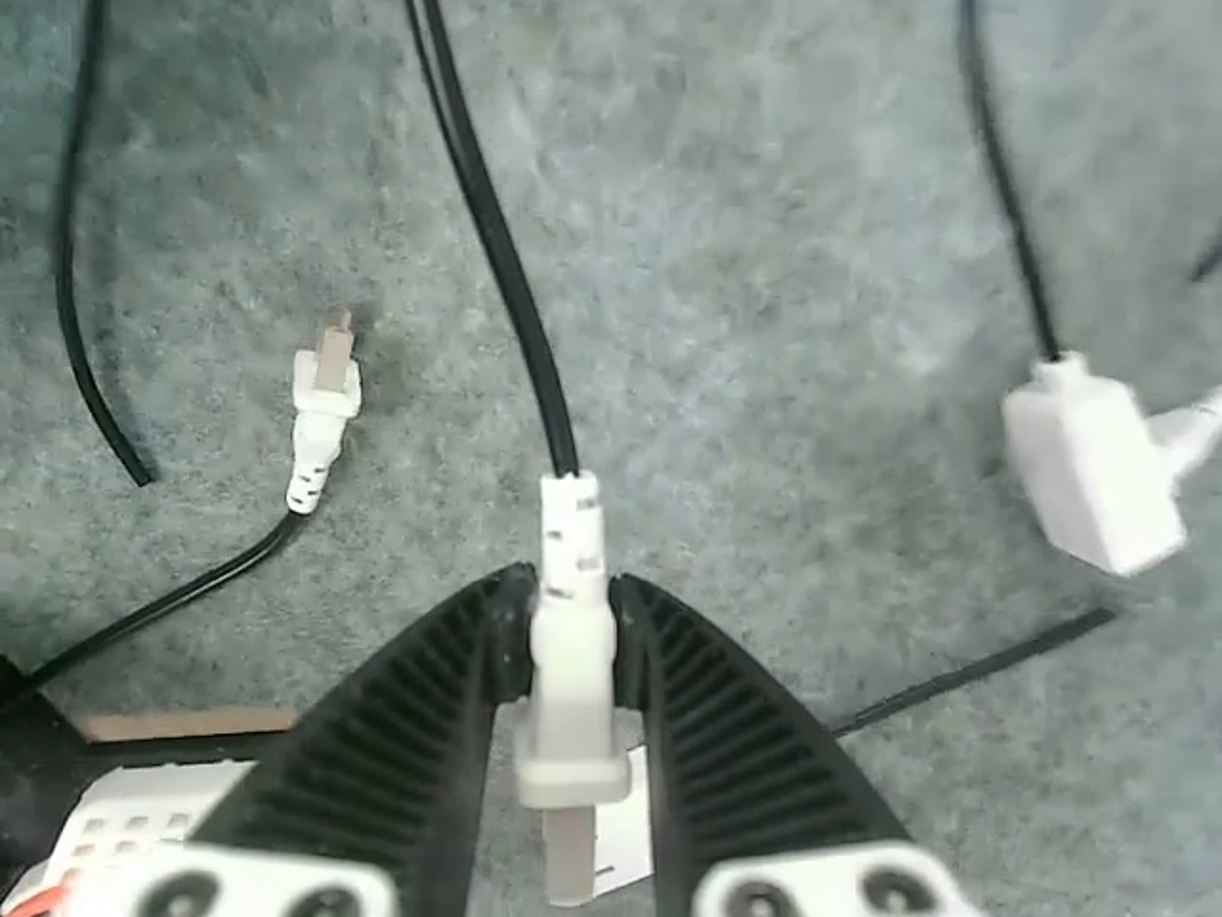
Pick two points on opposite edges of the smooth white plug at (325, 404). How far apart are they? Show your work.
Physical span ≈ 4.4 cm
Edge pixels: (321, 491), (330, 313)
Span in pixels = √((330 − 321)² + (491 − 313)²) = 178 px
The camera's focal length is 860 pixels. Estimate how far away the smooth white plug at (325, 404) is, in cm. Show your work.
Depth = focal length × physical span ÷ span in pixels = 860 × 4.4 ÷ 178 = 21.3 cm
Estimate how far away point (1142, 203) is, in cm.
21.7
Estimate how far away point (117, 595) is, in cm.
22.6
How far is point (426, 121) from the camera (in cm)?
19.8
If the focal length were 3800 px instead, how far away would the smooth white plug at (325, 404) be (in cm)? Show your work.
Depth = focal length × physical span ÷ span in pixels = 3800 × 4.4 ÷ 178 = 93.9 cm
